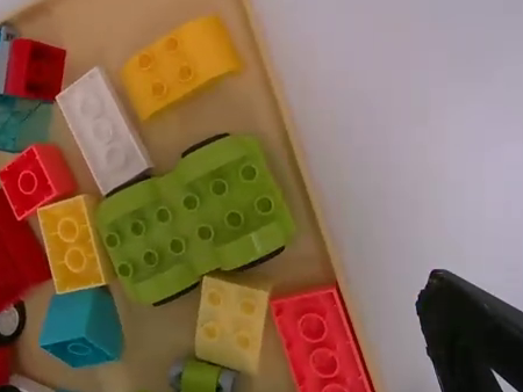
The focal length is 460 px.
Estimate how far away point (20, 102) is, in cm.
26.3
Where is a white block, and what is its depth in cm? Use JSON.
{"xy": [104, 129], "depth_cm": 24.7}
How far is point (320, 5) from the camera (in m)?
0.222
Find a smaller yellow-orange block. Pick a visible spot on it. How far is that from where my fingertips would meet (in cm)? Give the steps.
Where the fingertips would meet: pixel (199, 294), depth ≈ 9.5 cm
Smaller yellow-orange block: pixel (73, 245), depth ≈ 24.2 cm
Forward = object depth - fingertip depth = 24.2 - 9.5 = 14.7 cm
Right of the fingertips ≈ -6.7 cm
Down from the fingertips ≈ 2.8 cm
Distance = √(forward² + right² + down²) = √(14.7² + (-6.7)² + 2.8²) = 16.4 cm
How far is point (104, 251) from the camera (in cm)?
23.9
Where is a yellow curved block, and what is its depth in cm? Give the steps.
Position in the image: (178, 66)
Opposite edges: (126, 92), (230, 37)
Size in pixels = √((230 - 126)² + (92 - 37)²) = 118 px
Real size ≈ 6.0 cm
Depth = focal length · real size / size in pixels = 460 · 6.0 / 118 = 23.4 cm
